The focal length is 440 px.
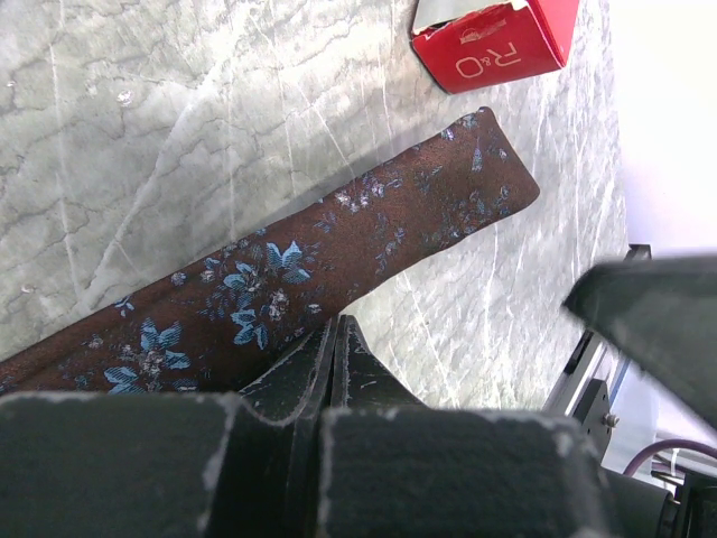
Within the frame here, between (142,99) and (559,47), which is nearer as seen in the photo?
(142,99)

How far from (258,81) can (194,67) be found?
0.064ft

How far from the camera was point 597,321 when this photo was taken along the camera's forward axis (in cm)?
9.0

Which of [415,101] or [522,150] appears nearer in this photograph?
[415,101]

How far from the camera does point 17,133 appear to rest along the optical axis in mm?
90

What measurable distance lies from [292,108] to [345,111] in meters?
0.023

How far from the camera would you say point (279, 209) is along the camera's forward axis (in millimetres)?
137

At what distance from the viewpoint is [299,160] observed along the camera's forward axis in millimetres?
141

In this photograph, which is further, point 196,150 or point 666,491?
point 666,491

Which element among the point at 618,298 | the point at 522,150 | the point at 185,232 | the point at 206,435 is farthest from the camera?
the point at 522,150

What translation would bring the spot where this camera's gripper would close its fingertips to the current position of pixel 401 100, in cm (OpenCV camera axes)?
(2.4, -8.6, 2.5)

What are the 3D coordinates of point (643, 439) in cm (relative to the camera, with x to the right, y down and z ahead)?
(34.8, 20.4, 52.7)

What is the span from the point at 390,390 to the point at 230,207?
7.2 centimetres

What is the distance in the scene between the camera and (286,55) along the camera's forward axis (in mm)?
135

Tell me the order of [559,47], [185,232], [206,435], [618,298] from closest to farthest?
[206,435] → [618,298] → [185,232] → [559,47]

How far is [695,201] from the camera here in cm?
41.9

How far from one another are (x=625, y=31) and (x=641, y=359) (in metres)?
0.413

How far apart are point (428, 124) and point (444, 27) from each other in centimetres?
3.8

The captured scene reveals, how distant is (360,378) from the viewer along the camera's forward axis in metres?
0.090

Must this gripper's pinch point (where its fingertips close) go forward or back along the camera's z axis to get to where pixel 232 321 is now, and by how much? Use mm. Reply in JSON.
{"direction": "back", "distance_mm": 37}

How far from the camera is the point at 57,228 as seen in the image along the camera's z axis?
3.77 inches

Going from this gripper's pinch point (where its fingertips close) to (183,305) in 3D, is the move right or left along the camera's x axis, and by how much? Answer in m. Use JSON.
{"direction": "left", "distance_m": 0.036}

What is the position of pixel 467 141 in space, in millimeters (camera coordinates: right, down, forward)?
(34, -40, 134)

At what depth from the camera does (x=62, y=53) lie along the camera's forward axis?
94 millimetres

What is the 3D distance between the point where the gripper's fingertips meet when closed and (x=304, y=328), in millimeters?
26

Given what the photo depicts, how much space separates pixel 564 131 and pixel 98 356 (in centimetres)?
30.0

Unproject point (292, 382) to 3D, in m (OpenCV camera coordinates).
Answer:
(-0.013, 0.022, 0.087)
